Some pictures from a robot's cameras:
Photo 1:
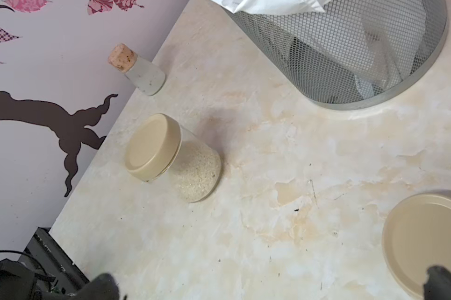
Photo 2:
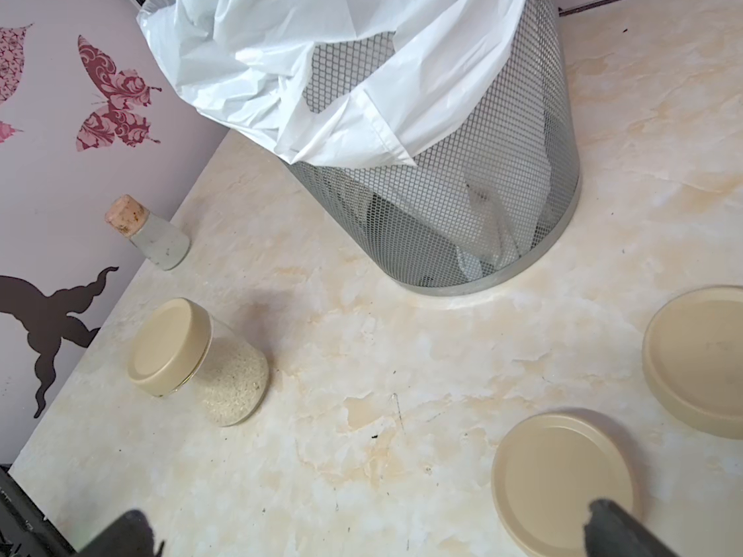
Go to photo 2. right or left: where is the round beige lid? Left.
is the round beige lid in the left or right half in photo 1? Right.
